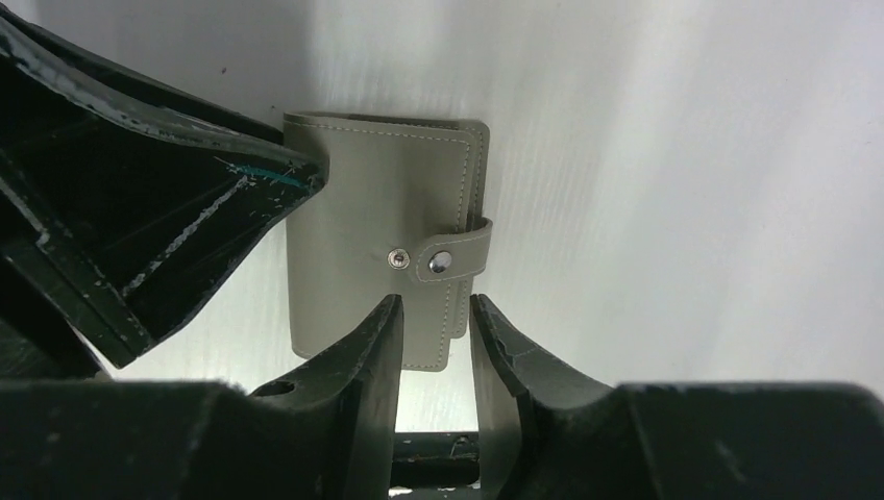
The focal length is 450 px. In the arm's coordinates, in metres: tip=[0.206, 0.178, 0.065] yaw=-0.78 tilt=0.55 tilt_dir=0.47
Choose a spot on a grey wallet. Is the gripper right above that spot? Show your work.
Grey wallet: at (391, 233)
Spot straight below the gripper: (423, 273)
Error right in the picture: about -0.011 m
Error up in the picture: about 0.013 m
Picture right, in the arm's axes = (cos(yaw), sin(yaw)) = (cos(-0.78), sin(-0.78)) = (0.711, -0.703)
Picture up, in the arm's axes = (-sin(yaw), cos(yaw)) = (0.703, 0.711)
Move = error right * picture right + error up * picture up = -0.011 * (0.711, -0.703) + 0.013 * (0.703, 0.711) = (0.001, 0.017) m
Target = tip + move = (0.206, 0.178) + (0.001, 0.017) = (0.207, 0.195) m
Length of the move = sqrt(0.001^2 + 0.017^2) = 0.017 m
Lined up (within 0.02 m)? 0.017 < 0.02, so yes
